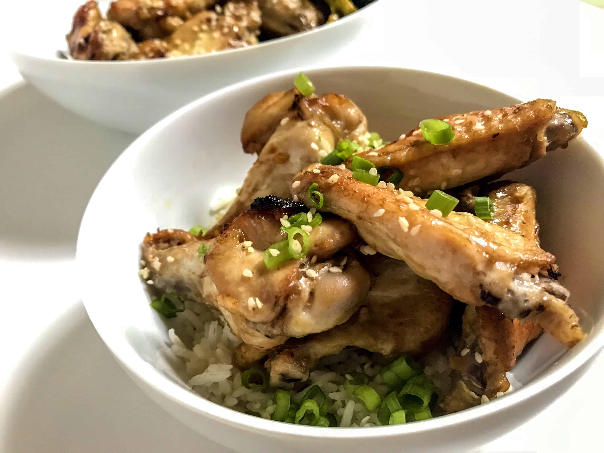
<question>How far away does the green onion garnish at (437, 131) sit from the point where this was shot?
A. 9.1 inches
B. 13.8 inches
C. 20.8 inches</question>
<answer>A. 9.1 inches</answer>
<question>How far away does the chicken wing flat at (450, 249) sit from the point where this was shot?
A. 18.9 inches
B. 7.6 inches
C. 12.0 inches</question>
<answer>B. 7.6 inches</answer>
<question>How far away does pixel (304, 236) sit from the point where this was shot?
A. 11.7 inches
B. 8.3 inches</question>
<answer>B. 8.3 inches</answer>
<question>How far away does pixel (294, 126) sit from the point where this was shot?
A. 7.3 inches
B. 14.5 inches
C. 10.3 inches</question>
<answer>C. 10.3 inches</answer>
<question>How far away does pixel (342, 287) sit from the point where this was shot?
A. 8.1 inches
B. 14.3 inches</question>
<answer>A. 8.1 inches</answer>
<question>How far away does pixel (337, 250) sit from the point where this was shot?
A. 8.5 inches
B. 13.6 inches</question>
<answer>A. 8.5 inches</answer>
